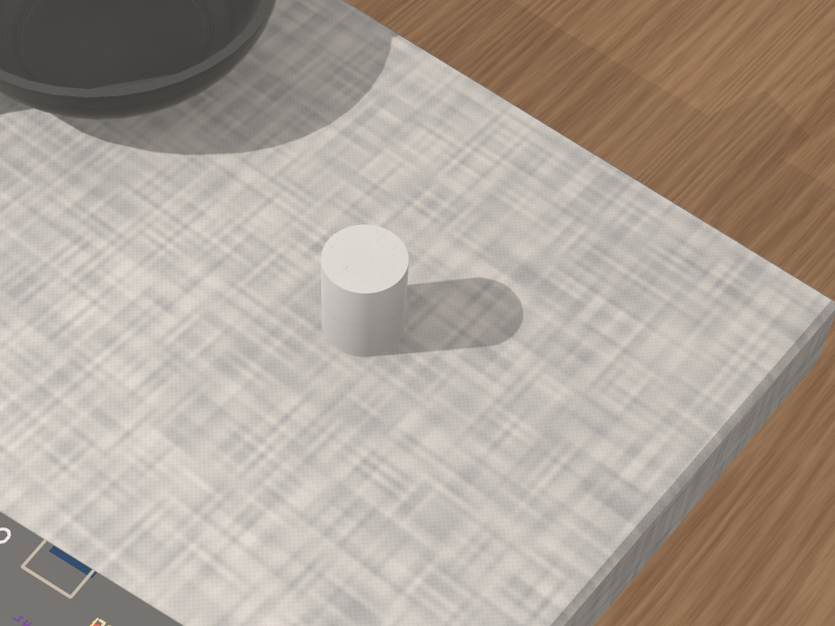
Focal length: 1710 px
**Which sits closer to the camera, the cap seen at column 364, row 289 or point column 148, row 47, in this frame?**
The cap seen at column 364, row 289

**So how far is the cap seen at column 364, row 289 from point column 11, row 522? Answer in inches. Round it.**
4 inches

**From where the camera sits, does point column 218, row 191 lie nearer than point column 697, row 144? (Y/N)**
Y

